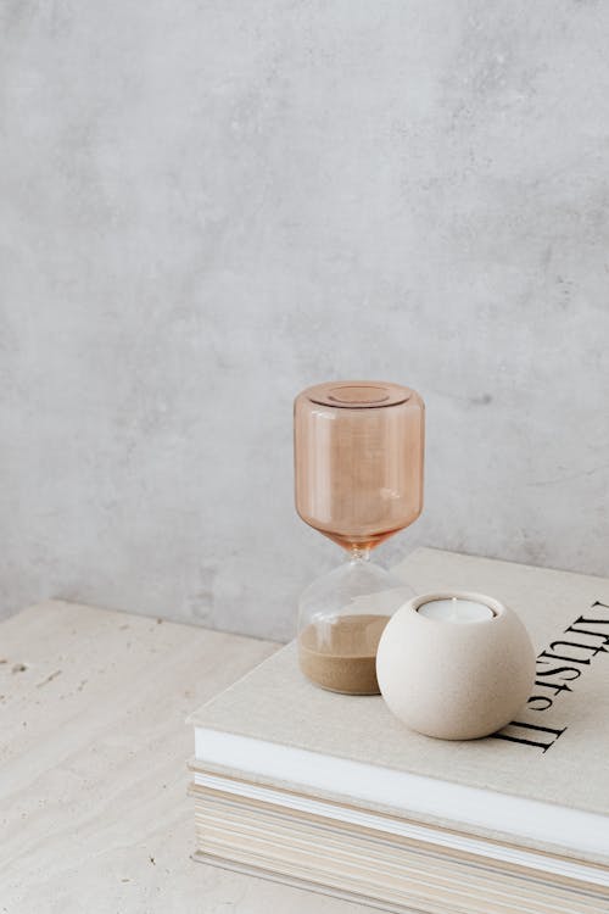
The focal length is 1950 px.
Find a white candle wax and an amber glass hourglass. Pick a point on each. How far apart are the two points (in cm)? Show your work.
White candle wax: at (456, 611), depth ≈ 96.8 cm
Amber glass hourglass: at (355, 516), depth ≈ 101.5 cm
Gap in the image plane ≈ 6.7 cm
Depth gap = 101.5 − 96.8 = 4.7 cm
Straight-line distance = √(gap in the image plane² + depth gap²) = √(6.7² + 4.7²) = 8.2 cm
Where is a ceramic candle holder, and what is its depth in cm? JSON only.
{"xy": [454, 664], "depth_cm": 93.7}
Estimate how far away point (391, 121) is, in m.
1.159
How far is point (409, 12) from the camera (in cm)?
113.7
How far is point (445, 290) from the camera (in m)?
1.175
